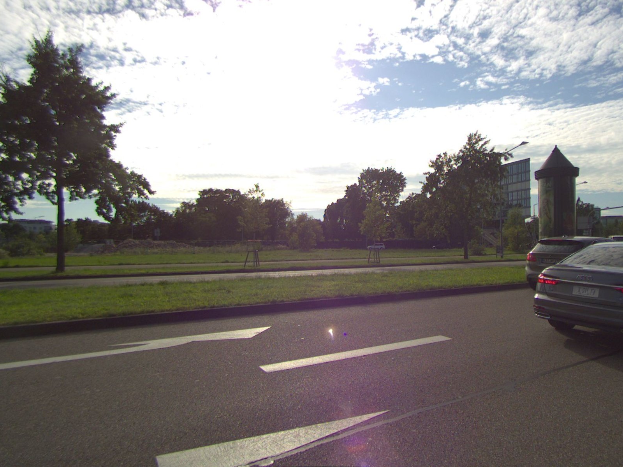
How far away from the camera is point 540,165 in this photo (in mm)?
16822

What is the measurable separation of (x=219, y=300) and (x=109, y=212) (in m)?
16.1

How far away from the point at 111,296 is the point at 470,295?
8.18 metres

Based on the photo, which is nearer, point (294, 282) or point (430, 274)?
point (294, 282)

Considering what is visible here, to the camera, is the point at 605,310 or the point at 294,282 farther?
the point at 294,282

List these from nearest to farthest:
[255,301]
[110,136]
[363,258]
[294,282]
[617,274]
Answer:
[617,274]
[255,301]
[294,282]
[110,136]
[363,258]

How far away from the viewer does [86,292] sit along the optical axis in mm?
8277

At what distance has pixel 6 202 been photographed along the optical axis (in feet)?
63.3

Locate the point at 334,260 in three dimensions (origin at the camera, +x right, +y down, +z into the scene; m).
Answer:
(1.72, 1.89, 28.25)

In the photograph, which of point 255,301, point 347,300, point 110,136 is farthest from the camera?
point 110,136

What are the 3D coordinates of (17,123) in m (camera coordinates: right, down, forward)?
(-14.00, -5.01, 18.80)

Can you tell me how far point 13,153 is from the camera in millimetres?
20036

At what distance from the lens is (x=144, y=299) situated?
288 inches

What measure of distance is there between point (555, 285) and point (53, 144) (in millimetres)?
21459

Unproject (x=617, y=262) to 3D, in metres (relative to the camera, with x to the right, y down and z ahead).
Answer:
(3.90, 0.36, 4.76)

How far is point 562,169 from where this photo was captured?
1616cm

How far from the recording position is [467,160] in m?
32.0

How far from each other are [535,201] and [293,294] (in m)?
14.0

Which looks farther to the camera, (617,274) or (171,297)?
(171,297)

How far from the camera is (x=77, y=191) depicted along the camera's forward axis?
69.0 feet

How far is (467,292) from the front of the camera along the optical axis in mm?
10000

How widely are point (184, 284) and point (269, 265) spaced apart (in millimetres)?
13385

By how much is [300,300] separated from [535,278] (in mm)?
4372
